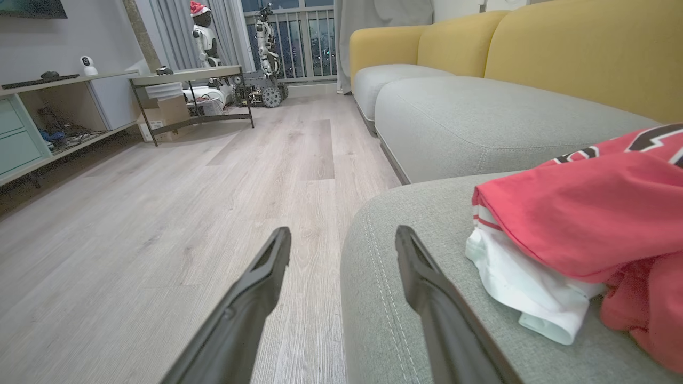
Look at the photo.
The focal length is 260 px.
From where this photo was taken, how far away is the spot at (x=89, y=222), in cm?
106.1 centimeters
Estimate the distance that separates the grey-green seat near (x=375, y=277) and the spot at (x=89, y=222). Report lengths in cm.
132.3 centimeters
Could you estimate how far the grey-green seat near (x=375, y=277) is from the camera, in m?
0.265 meters
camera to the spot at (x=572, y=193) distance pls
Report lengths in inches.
6.3 inches
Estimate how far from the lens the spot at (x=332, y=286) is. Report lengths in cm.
68.4 centimeters
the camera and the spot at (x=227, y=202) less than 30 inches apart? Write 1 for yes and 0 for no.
0
